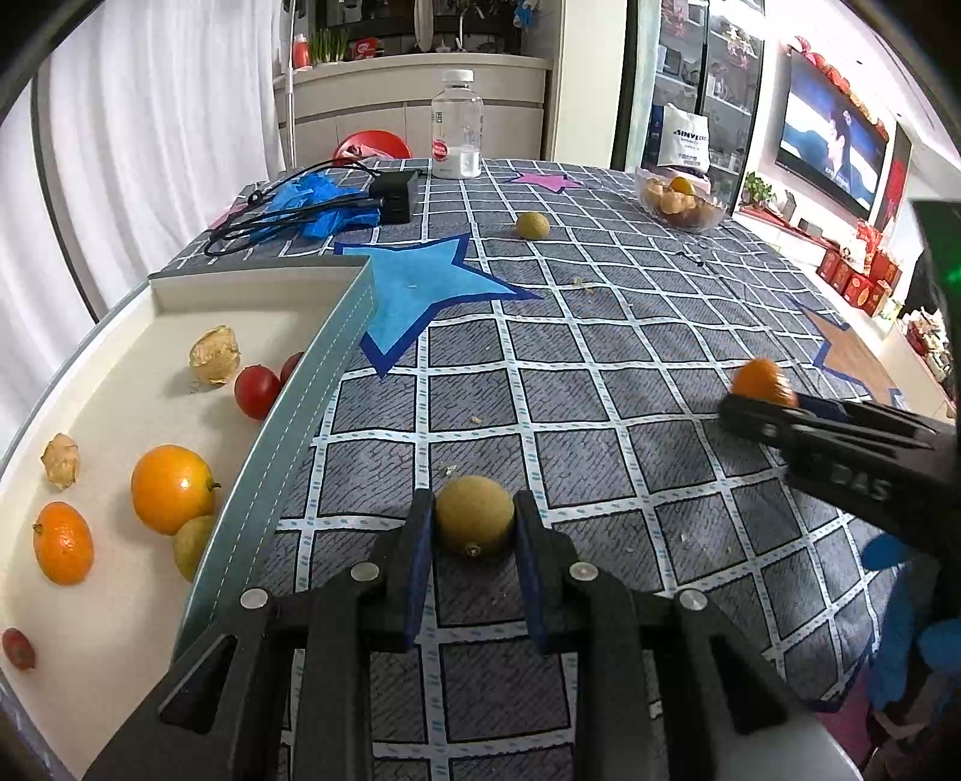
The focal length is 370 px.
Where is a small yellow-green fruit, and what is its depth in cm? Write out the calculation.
Pixel: (475, 510)
Endpoints: (474, 475), (474, 556)
Size in pixels = 556 - 475 = 81 px
True size ≈ 2.5 cm
Distance = focal length · true size / size in pixels = 370 · 2.5 / 81 = 11.4 cm
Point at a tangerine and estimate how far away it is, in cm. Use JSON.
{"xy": [172, 483], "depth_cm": 9.4}
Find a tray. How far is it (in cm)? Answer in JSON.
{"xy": [278, 315], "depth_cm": 20.2}
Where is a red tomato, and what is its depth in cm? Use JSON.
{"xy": [255, 386], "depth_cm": 13.7}
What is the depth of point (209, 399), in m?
0.155
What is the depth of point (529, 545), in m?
0.089
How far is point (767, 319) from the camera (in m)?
0.229
